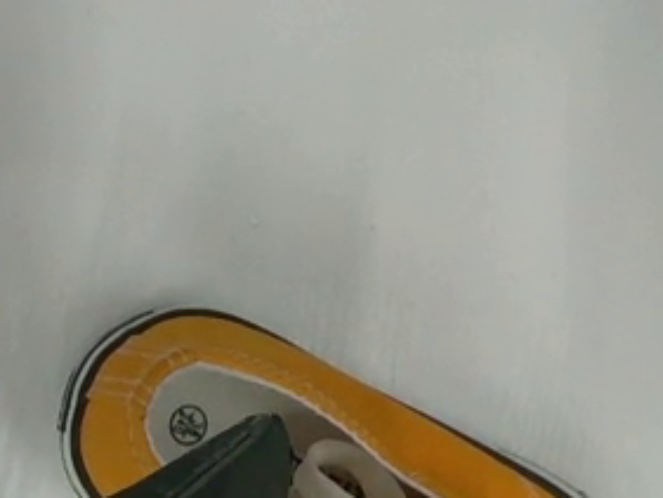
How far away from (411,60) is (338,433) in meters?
0.135

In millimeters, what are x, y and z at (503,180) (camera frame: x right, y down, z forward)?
(63, -25, 334)

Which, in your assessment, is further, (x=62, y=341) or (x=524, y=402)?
(x=524, y=402)

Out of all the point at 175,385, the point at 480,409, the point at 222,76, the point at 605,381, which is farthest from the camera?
the point at 605,381

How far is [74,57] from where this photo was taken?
0.279 metres

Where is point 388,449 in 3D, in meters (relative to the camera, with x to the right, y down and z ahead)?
(0.015, 0.054, 0.249)

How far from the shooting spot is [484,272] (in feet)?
1.077

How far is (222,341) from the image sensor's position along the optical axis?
9.47 inches

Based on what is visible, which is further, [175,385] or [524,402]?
[524,402]

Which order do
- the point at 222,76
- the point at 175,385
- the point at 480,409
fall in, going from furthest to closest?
1. the point at 480,409
2. the point at 222,76
3. the point at 175,385

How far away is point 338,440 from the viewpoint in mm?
256

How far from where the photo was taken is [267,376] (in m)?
0.228

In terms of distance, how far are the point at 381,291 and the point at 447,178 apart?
1.87 inches

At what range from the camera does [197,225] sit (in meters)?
0.289

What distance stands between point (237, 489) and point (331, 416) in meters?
0.115

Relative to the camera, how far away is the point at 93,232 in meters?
0.278

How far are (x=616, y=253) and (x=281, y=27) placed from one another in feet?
0.503

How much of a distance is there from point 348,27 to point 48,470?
164mm

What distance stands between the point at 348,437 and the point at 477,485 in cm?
4.7

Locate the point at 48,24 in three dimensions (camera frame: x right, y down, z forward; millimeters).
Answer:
(-76, -61, 277)

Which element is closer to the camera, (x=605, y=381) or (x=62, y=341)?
(x=62, y=341)

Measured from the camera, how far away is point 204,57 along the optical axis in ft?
0.964

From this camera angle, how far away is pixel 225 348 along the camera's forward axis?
0.230 m
